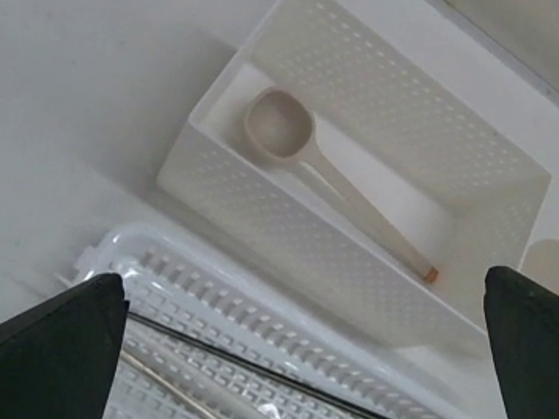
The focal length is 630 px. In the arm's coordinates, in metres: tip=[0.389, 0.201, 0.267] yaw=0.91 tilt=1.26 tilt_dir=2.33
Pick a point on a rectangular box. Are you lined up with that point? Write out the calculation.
Rectangular box: at (293, 237)
Where the gripper would land if lowered straight down: (150, 372)
Offset right in the image ≈ 0.064 m
Offset up in the image ≈ 0.070 m
Image right, in the arm's axes = (cos(yaw), sin(yaw)) = (cos(0.91), sin(0.91)) = (0.614, 0.790)
Image up, in the arm's axes = (-sin(yaw), cos(yaw)) = (-0.790, 0.614)
Move = offset right * image right + offset up * image up = 0.064 * (0.614, 0.790) + 0.070 * (-0.790, 0.614) = (-0.016, 0.094) m
Target = tip + move = (0.389, 0.201) + (-0.016, 0.094) = (0.373, 0.295) m
Length of the move = sqrt((-0.016)^2 + 0.094^2) = 0.095 m
Lined up (within 0.02 m)? 0.095 >= 0.02, so no
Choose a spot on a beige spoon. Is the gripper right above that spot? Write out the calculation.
Beige spoon: at (307, 159)
Where the gripper would land if lowered straight down: (150, 372)
Offset right in the image ≈ 0.093 m
Offset up in the image ≈ 0.143 m
Image right, in the arm's axes = (cos(yaw), sin(yaw)) = (cos(0.91), sin(0.91)) = (0.614, 0.790)
Image up, in the arm's axes = (-sin(yaw), cos(yaw)) = (-0.790, 0.614)
Move = offset right * image right + offset up * image up = 0.093 * (0.614, 0.790) + 0.143 * (-0.790, 0.614) = (-0.056, 0.161) m
Target = tip + move = (0.389, 0.201) + (-0.056, 0.161) = (0.333, 0.362) m
Length of the move = sqrt((-0.056)^2 + 0.161^2) = 0.170 m
Lined up (within 0.02 m)? 0.170 >= 0.02, so no
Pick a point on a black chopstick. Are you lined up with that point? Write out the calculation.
Black chopstick: at (265, 372)
Where the gripper would land if lowered straight down: (150, 372)
Offset right in the image ≈ 0.067 m
Offset up in the image ≈ 0.002 m
Image right, in the arm's axes = (cos(yaw), sin(yaw)) = (cos(0.91), sin(0.91)) = (0.614, 0.790)
Image up, in the arm's axes = (-sin(yaw), cos(yaw)) = (-0.790, 0.614)
Move = offset right * image right + offset up * image up = 0.067 * (0.614, 0.790) + 0.002 * (-0.790, 0.614) = (0.040, 0.054) m
Target = tip + move = (0.389, 0.201) + (0.040, 0.054) = (0.429, 0.255) m
Length of the move = sqrt(0.040^2 + 0.054^2) = 0.067 m
Lined up (within 0.02 m)? 0.067 >= 0.02, so no
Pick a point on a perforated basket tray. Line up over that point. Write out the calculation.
Perforated basket tray: at (134, 249)
Where the gripper would land if lowered straight down: (150, 372)
Offset right in the image ≈ -0.018 m
Offset up in the image ≈ 0.065 m
Image right, in the arm's axes = (cos(yaw), sin(yaw)) = (cos(0.91), sin(0.91)) = (0.614, 0.790)
Image up, in the arm's axes = (-sin(yaw), cos(yaw)) = (-0.790, 0.614)
Move = offset right * image right + offset up * image up = -0.018 * (0.614, 0.790) + 0.065 * (-0.790, 0.614) = (-0.062, 0.026) m
Target = tip + move = (0.389, 0.201) + (-0.062, 0.026) = (0.327, 0.227) m
Length of the move = sqrt((-0.062)^2 + 0.026^2) = 0.067 m
Lined up to begin with (within 0.02 m)? 0.067 >= 0.02, so no
